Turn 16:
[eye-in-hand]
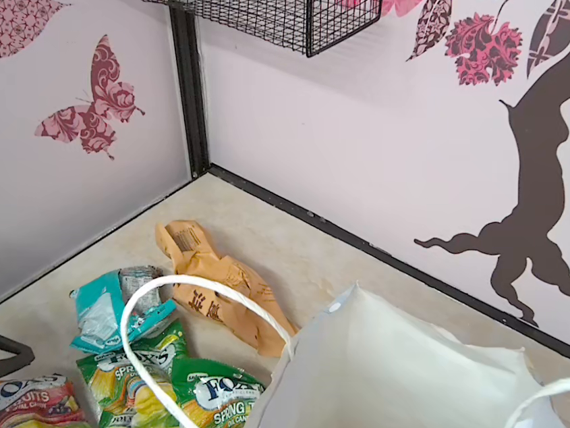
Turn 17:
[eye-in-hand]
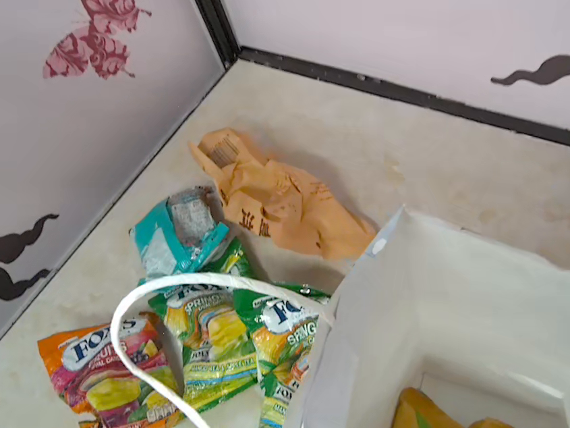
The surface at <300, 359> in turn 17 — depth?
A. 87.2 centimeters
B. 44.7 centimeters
B. 44.7 centimeters
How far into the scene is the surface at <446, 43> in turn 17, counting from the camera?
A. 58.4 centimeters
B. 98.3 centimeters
A. 58.4 centimeters
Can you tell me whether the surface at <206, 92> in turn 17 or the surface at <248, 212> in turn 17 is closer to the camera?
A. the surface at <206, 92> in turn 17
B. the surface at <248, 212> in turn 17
B. the surface at <248, 212> in turn 17
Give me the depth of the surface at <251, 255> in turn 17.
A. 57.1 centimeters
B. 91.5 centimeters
A. 57.1 centimeters
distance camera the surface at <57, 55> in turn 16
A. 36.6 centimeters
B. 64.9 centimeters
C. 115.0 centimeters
B. 64.9 centimeters
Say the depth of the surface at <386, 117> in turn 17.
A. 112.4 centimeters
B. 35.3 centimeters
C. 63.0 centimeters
C. 63.0 centimeters
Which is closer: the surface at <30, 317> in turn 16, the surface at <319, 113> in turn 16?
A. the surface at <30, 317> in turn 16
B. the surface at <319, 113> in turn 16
A. the surface at <30, 317> in turn 16
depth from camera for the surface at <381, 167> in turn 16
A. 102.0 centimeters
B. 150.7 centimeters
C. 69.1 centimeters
C. 69.1 centimeters
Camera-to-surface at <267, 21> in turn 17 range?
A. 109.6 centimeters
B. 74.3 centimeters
B. 74.3 centimeters
